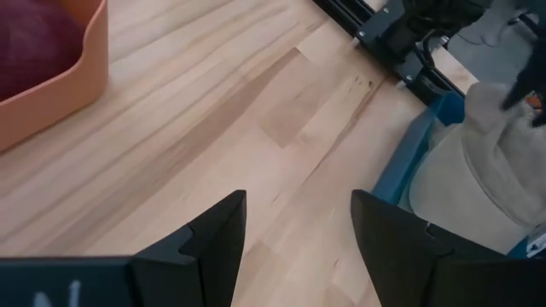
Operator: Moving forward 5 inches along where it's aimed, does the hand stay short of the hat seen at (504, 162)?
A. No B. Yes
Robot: B. Yes
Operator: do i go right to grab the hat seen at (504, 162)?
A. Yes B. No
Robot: A. Yes
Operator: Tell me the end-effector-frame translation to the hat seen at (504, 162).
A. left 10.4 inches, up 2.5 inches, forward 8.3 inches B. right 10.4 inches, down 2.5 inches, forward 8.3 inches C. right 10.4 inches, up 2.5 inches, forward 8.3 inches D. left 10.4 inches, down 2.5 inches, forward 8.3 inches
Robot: B. right 10.4 inches, down 2.5 inches, forward 8.3 inches
